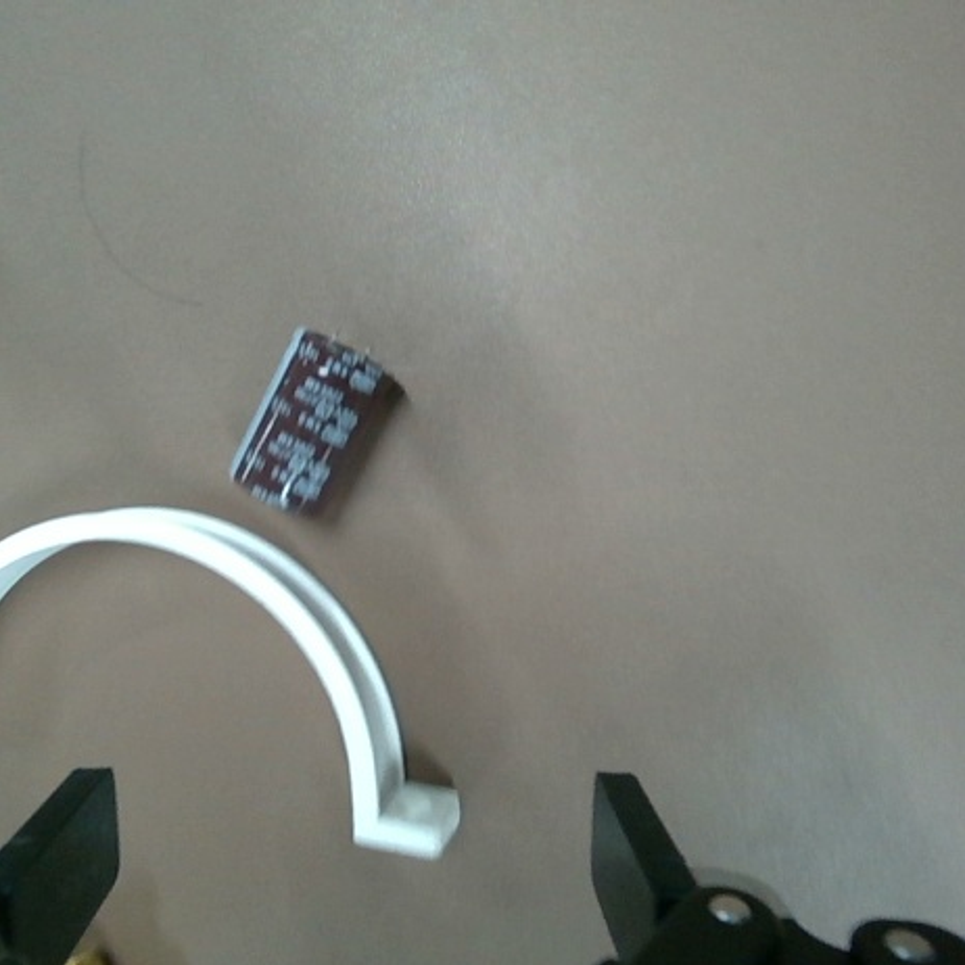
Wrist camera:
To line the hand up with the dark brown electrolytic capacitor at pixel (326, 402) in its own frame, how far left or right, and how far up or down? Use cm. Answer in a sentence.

The gripper should go 1.0 cm to the left and 8.6 cm up.

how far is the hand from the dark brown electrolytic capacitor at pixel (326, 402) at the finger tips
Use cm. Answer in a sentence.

The dark brown electrolytic capacitor at pixel (326, 402) sits 10.4 cm from the gripper's fingertips.

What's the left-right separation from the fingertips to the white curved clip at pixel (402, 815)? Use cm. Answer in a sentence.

The left/right gap between the gripper fingers and the white curved clip at pixel (402, 815) measures 0.9 cm to the right.

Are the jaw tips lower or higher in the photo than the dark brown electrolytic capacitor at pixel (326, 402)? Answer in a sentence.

In the photo, the jaw tips appear lower than the dark brown electrolytic capacitor at pixel (326, 402).

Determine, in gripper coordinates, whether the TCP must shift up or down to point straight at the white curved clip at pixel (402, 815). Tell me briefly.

You'd move down.

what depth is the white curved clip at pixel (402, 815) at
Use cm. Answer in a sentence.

Looking through the camera, the white curved clip at pixel (402, 815) is about 22.9 cm away.

